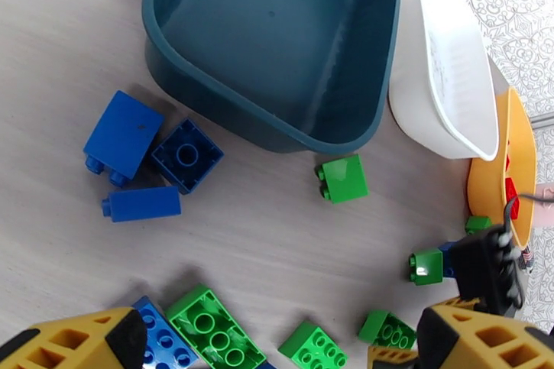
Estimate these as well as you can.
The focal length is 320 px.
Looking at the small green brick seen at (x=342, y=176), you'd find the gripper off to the left in this shot.
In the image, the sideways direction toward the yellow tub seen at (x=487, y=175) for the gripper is right.
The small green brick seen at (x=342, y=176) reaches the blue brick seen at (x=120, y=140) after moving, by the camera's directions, 0.133 m left, 0.018 m up and 0.085 m back.
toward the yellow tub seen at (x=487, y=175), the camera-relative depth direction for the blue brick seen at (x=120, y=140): farther
